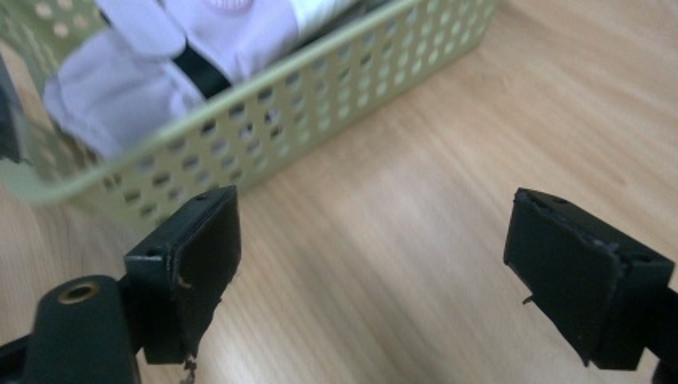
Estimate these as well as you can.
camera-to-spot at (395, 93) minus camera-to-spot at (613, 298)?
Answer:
16.8 centimetres farther.
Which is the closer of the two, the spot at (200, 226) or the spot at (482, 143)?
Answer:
The spot at (200, 226) is nearer the lens.
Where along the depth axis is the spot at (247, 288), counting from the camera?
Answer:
It's 18.9 centimetres away.
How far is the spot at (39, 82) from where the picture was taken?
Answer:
Depth: 20.5 centimetres.
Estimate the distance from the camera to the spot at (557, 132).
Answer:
It's roughly 22.5 centimetres from the lens.
